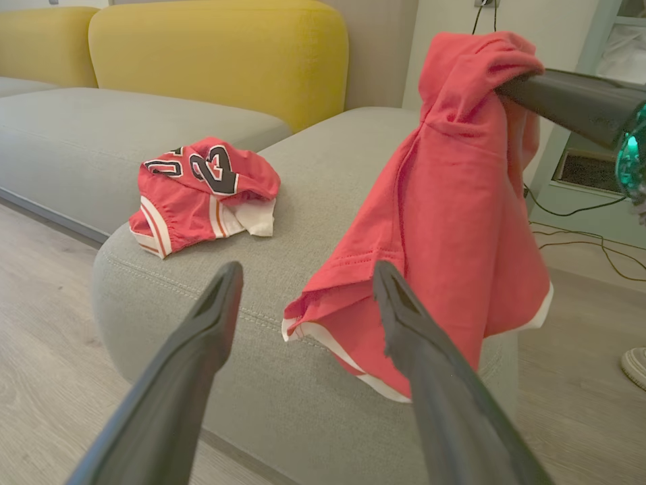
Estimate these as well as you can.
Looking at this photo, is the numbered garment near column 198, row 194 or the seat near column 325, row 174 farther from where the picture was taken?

The seat

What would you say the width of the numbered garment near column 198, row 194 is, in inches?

Approximately 4.7in

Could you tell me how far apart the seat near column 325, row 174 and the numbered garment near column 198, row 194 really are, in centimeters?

Approximately 23.7cm

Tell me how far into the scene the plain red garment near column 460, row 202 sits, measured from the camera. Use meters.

Approximately 0.175m

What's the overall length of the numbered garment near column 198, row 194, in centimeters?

Approximately 18.3cm

